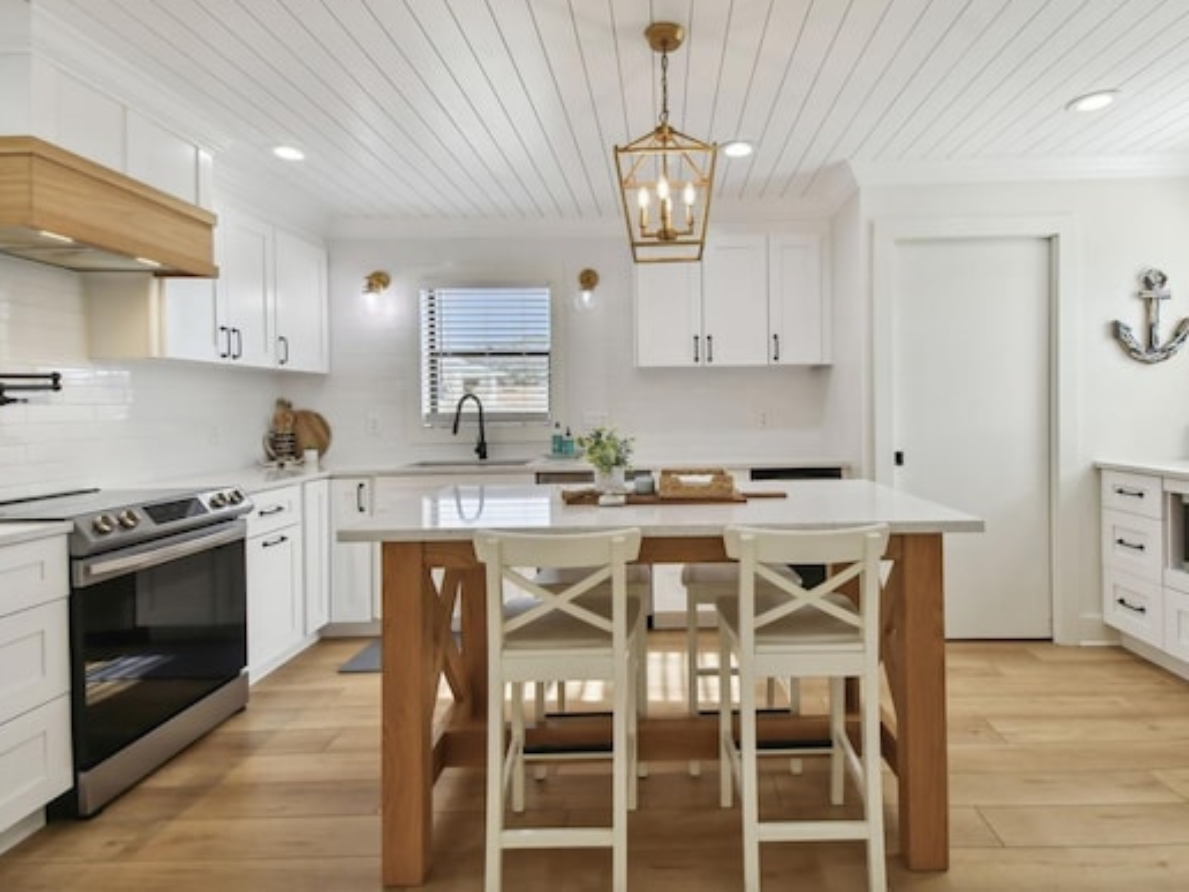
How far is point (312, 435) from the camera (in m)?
4.648
